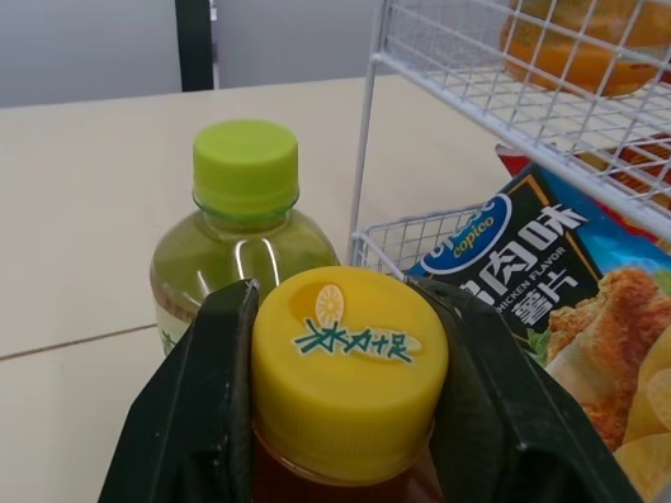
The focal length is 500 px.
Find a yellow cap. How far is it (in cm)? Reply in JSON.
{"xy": [351, 352], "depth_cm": 7.6}
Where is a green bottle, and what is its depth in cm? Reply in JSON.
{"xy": [244, 232], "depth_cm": 13.2}
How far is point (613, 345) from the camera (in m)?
0.173
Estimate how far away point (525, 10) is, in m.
0.172
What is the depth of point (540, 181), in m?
0.226
